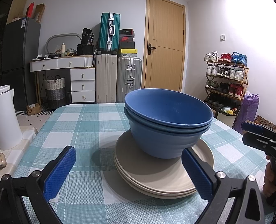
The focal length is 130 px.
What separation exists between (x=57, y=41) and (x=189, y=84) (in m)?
3.318

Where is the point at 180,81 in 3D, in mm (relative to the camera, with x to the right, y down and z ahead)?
(1195, -847, 3302)

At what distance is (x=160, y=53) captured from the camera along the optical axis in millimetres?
2829

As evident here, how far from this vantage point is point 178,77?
3.236 metres

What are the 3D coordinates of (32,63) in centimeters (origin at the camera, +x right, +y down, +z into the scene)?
(-177.1, -81.6, 142.2)

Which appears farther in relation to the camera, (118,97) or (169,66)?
(169,66)

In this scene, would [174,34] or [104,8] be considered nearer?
[104,8]

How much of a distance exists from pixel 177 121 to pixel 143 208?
0.237 metres

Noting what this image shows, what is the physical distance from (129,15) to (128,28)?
0.355 metres

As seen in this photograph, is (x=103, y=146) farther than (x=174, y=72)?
No

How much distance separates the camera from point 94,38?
202.8 cm

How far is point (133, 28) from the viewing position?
2.358 m

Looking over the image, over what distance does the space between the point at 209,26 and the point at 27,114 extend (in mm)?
4294

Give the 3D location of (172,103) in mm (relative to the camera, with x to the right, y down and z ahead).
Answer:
(98, -23, 349)

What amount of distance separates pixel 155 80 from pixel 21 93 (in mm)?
2927

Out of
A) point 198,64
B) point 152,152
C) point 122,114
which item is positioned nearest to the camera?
point 152,152

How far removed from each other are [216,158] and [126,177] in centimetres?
28.3

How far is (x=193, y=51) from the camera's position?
2872 millimetres

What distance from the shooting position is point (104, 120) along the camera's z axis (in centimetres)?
49.1

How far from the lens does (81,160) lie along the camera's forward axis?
0.264 m

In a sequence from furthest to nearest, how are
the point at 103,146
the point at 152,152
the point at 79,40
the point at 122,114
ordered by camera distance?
the point at 79,40 > the point at 122,114 > the point at 103,146 > the point at 152,152

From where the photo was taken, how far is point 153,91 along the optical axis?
13.62 inches

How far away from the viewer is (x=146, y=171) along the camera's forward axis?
248 mm
